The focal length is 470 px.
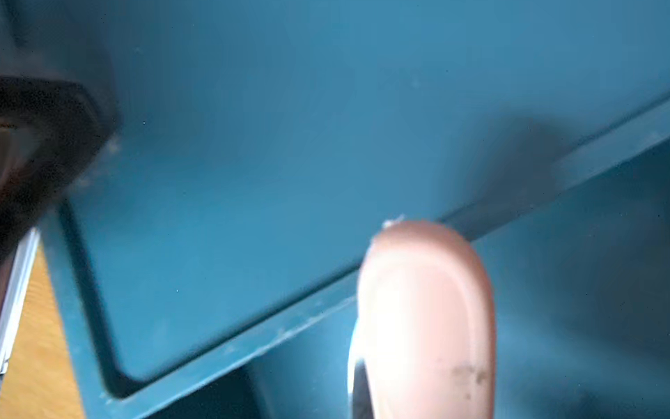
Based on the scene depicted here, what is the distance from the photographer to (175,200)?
0.133 meters

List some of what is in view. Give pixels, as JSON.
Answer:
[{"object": "pink knife", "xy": [424, 389]}]

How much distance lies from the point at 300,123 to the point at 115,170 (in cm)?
5.9

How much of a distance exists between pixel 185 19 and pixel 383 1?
5.7 centimetres

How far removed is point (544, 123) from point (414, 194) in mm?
30

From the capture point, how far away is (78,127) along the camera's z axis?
0.128 metres

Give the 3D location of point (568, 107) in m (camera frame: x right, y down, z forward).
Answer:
(0.048, -0.019, 0.091)

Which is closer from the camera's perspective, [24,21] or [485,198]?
[485,198]

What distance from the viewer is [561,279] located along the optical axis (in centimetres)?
14.6

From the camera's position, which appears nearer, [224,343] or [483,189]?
[483,189]

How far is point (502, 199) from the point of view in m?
0.094

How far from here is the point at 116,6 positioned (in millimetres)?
152

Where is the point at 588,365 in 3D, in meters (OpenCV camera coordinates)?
(0.084, 0.048, 0.139)

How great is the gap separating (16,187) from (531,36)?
0.373 ft

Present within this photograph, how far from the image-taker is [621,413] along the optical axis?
0.133 m

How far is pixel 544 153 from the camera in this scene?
0.092 m

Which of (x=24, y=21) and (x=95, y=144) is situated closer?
(x=95, y=144)

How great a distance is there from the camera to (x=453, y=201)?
0.323 ft
